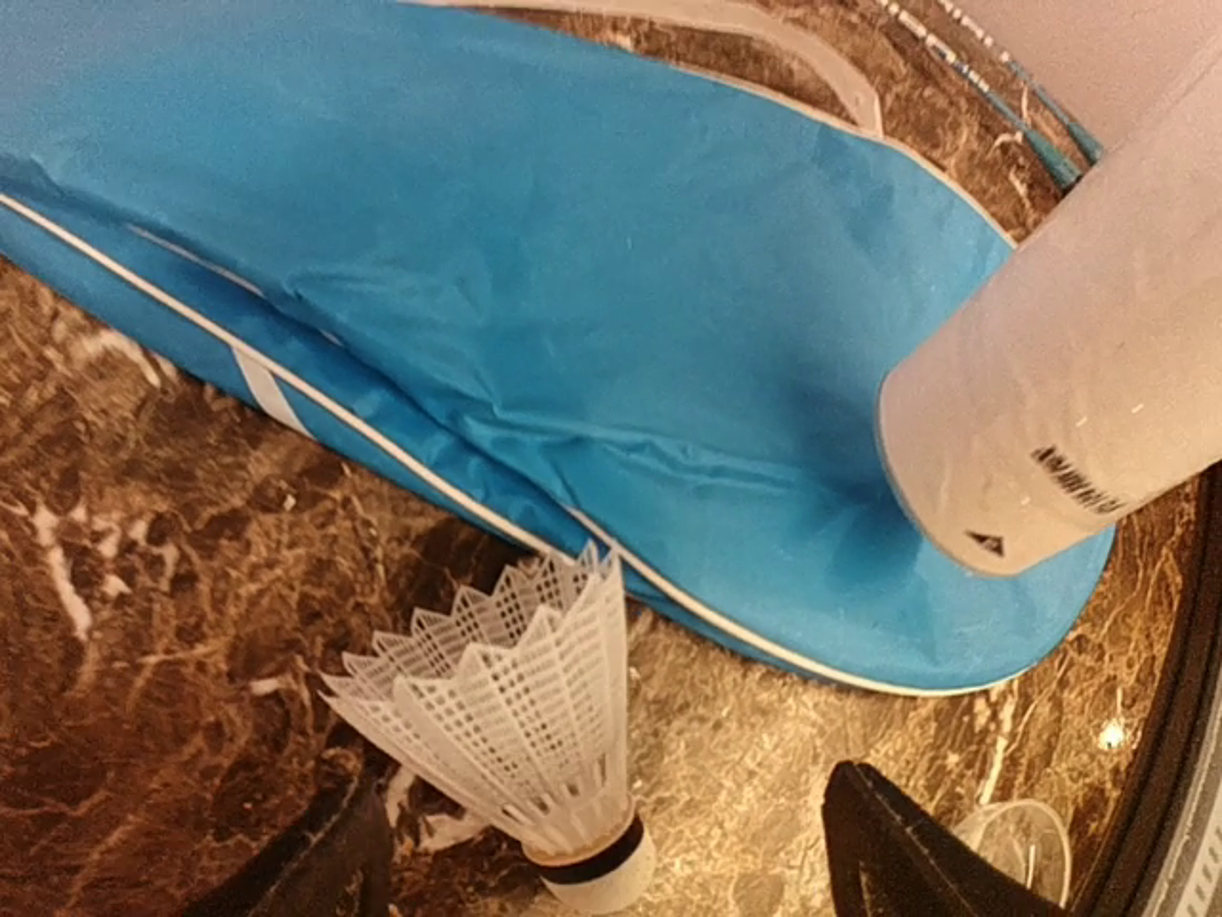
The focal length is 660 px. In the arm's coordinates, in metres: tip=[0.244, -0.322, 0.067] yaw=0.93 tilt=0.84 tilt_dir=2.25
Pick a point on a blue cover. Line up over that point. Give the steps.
Blue cover: at (548, 276)
Spot straight below the gripper: (578, 792)
Error right in the picture ≈ -0.003 m
Error up in the picture ≈ 0.130 m
Picture right, in the arm's axes = (cos(yaw), sin(yaw)) = (cos(0.93), sin(0.93)) = (0.598, 0.802)
Picture up, in the arm's axes = (-sin(yaw), cos(yaw)) = (-0.802, 0.598)
Move = error right × picture right + error up × picture up = -0.003 × (0.598, 0.802) + 0.130 × (-0.802, 0.598) = (-0.106, 0.075) m
Target = tip + move = (0.244, -0.322) + (-0.106, 0.075) = (0.138, -0.247) m
Distance to move = √((-0.106)² + 0.075²) = 0.130 m
Lined up before the move (within 0.02 m)? 0.130 ≥ 0.02, so no
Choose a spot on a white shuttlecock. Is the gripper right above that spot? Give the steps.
White shuttlecock: at (499, 702)
Spot straight below the gripper: (578, 792)
Error right in the picture ≈ -0.016 m
Error up in the picture ≈ 0.018 m
Picture right, in the arm's axes = (cos(yaw), sin(yaw)) = (cos(0.93), sin(0.93)) = (0.598, 0.802)
Picture up, in the arm's axes = (-sin(yaw), cos(yaw)) = (-0.802, 0.598)
Move = error right × picture right + error up × picture up = -0.016 × (0.598, 0.802) + 0.018 × (-0.802, 0.598) = (-0.024, -0.002) m
Target = tip + move = (0.244, -0.322) + (-0.024, -0.002) = (0.220, -0.324) m
Distance to move = √((-0.024)² + (-0.002)²) = 0.024 m
Lined up (within 0.02 m)? 0.024 ≥ 0.02, so no
